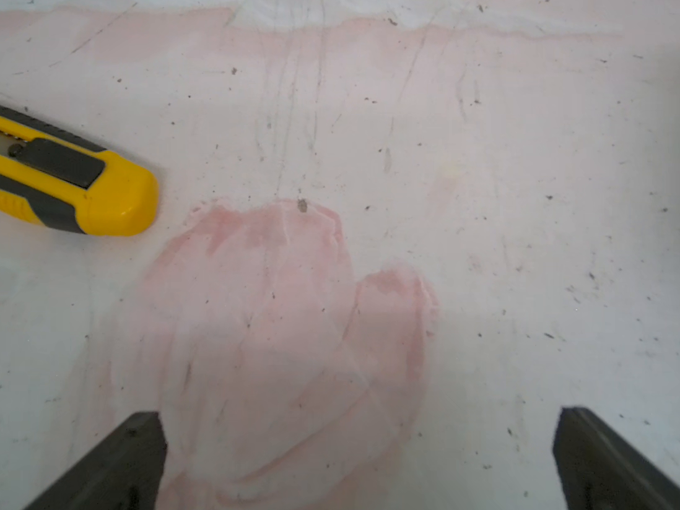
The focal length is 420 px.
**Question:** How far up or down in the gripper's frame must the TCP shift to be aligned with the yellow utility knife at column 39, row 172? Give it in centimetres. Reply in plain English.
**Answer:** The TCP, moving up or down in the gripper's own frame to center on the yellow utility knife at column 39, row 172, needs to go 2.7 cm up.

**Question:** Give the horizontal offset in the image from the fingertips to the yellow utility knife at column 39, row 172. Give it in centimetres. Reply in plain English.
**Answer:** The arm's lateral step to align the jaws with the yellow utility knife at column 39, row 172 is 11.9 cm to the left.

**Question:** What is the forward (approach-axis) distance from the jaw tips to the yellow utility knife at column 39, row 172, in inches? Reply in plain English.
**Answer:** Measured along the approach axis, the fingertips are short of the yellow utility knife at column 39, row 172 by 3.1 in.

